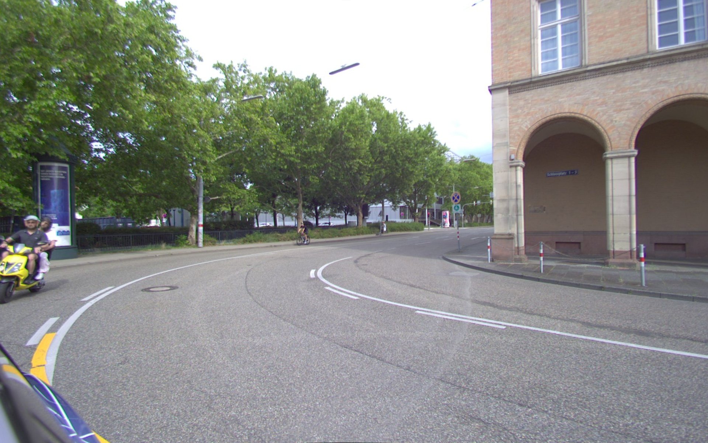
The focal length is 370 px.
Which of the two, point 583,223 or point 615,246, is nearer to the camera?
point 615,246

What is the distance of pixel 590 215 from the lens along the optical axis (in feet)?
45.8

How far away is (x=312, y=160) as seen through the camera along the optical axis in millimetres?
30702

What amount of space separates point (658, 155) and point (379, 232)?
117 ft

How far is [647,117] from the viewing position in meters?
10.6

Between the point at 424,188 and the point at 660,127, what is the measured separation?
1847 inches

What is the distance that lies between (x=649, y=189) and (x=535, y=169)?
376cm

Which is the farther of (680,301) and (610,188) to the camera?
(610,188)

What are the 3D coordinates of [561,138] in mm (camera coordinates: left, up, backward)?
(-8371, 3123, -14499)

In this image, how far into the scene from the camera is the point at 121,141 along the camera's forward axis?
20815mm

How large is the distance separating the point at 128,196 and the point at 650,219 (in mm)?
27786

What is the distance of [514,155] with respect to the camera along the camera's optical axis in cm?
1248

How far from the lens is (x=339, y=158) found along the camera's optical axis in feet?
104

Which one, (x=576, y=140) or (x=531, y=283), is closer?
(x=531, y=283)

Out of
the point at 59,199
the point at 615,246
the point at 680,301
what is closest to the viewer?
the point at 680,301

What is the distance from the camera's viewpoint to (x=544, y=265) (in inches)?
462

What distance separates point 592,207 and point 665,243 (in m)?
2.45

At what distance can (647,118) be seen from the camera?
10.6 metres

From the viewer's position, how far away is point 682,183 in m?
12.6

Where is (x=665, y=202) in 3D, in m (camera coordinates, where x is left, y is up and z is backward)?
(-11.02, 0.58, -12.77)

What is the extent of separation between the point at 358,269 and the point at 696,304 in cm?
802

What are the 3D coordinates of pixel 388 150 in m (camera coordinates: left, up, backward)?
(-4.16, 7.02, -38.24)

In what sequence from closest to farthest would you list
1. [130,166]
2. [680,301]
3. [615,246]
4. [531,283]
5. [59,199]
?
[680,301]
[531,283]
[615,246]
[59,199]
[130,166]
